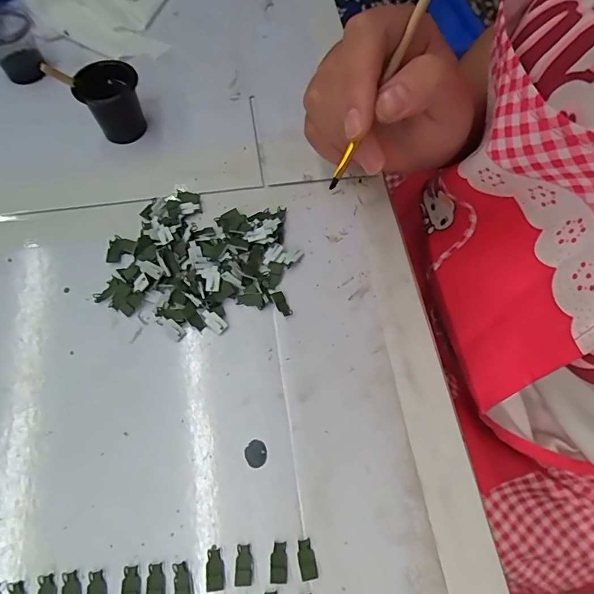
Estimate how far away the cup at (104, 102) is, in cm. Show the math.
Opposite edges: (113, 60), (113, 143)
Real size ≈ 5.1 cm
Size in pixels = 143 - 60 = 83 px
Focal length ≈ 440 px
Distance from the camera = focal length * real size / size in pixels = 440 * 5.1 / 83 = 27.0 cm
